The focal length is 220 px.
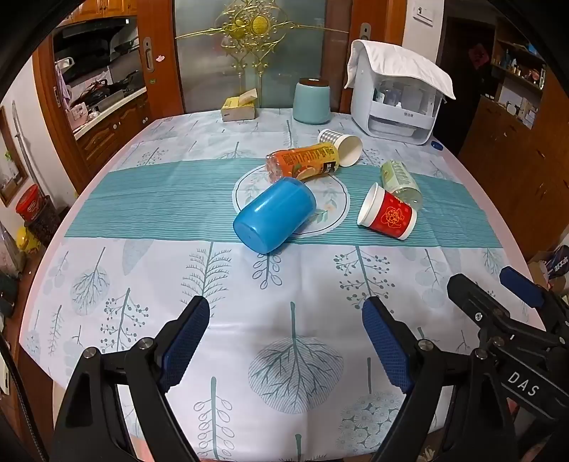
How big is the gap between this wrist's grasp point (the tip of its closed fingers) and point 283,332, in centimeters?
11.4

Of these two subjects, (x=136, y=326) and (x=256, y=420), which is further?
(x=136, y=326)

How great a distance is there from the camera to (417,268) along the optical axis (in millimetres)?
280

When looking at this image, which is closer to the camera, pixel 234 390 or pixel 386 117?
pixel 234 390

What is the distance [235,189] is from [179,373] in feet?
1.099

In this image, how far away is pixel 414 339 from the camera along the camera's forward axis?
7.3 cm

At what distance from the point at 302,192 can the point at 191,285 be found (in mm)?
187

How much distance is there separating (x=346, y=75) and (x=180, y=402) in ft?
2.984

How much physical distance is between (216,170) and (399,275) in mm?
378

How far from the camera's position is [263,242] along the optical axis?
0.837 ft

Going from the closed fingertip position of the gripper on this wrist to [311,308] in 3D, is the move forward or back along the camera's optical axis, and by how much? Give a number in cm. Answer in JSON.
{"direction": "forward", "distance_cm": 11.3}

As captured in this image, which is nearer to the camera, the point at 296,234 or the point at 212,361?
the point at 212,361

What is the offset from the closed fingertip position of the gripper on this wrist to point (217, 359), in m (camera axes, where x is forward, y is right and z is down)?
(0.070, -0.070, 0.091)

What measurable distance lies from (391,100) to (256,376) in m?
0.669

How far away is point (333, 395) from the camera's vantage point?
7.09 inches

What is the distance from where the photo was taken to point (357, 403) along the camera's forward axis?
6.79 inches

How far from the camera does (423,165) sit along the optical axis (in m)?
0.476

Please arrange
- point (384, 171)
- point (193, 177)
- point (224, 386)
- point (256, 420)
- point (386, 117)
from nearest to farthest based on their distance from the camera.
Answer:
point (256, 420) < point (224, 386) < point (384, 171) < point (193, 177) < point (386, 117)

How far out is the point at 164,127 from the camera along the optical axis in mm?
585

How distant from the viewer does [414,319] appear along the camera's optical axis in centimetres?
23.1

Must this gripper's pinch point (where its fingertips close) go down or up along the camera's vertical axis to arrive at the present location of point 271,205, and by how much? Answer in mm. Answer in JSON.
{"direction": "up", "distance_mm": 79}

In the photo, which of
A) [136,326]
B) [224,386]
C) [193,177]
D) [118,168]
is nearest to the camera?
[224,386]

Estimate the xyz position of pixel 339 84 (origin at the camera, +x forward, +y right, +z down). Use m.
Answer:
(0.632, 0.206, -0.573)

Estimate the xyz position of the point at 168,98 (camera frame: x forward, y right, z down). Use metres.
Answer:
(0.615, -0.436, -0.542)

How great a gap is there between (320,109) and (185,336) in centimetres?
63.5

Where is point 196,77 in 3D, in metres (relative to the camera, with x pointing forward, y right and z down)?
(0.579, -0.311, -0.592)

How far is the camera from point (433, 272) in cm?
27.5
